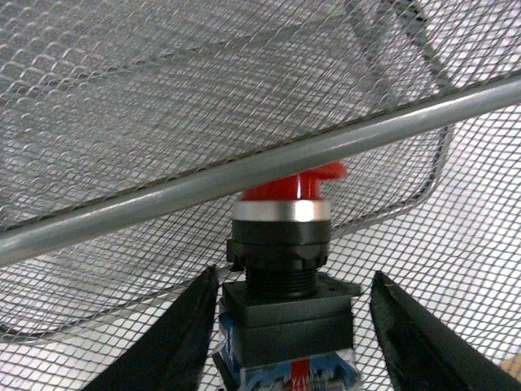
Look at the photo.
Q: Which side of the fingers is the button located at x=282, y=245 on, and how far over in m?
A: left by 0.003 m
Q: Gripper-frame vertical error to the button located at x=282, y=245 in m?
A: up by 0.014 m
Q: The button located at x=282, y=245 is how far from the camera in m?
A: about 0.089 m
